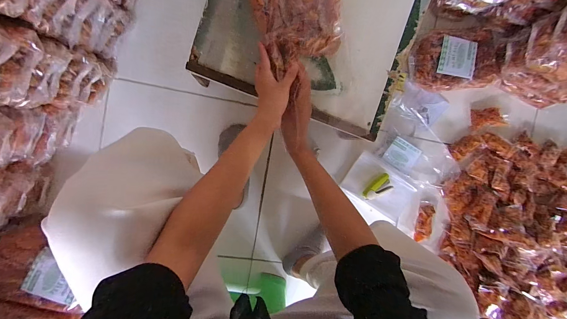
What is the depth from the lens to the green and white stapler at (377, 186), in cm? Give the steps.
Opposite edges: (362, 194), (390, 180)
Physical size across the line of sight ≈ 8.6 cm
Apparent size = √((390 − 362)² + (194 − 180)²) = 31 px
Focal length ≈ 250 px
Distance from the camera = focal length × physical size / apparent size = 250 × 8.6 / 31 = 69.4 cm
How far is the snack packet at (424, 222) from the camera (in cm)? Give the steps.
Opposite edges: (428, 202), (421, 241)
Physical size across the line of sight ≈ 11.7 cm
Apparent size = √((428 − 421)² + (241 − 202)²) = 40 px
Distance from the camera = focal length × physical size / apparent size = 250 × 11.7 / 40 = 73.1 cm
